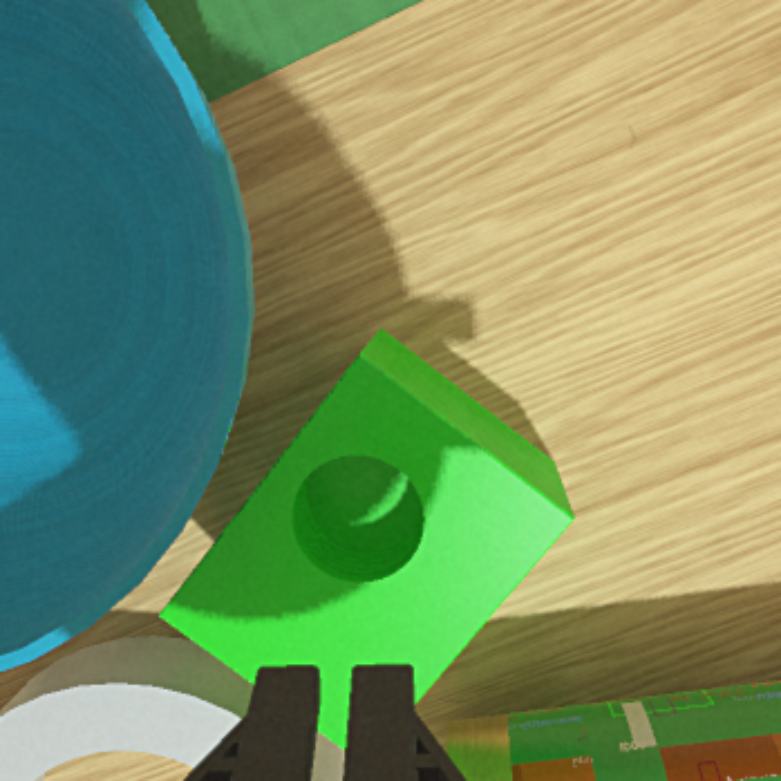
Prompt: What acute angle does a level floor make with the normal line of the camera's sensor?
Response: 77°

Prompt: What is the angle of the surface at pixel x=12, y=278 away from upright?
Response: 90°

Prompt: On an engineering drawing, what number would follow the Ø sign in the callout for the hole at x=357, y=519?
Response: 2.9 cm

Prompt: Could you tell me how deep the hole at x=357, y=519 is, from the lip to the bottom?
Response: 1.7 cm

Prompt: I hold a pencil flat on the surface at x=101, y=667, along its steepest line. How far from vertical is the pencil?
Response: 0°

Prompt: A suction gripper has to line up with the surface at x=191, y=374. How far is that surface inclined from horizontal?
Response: 50°

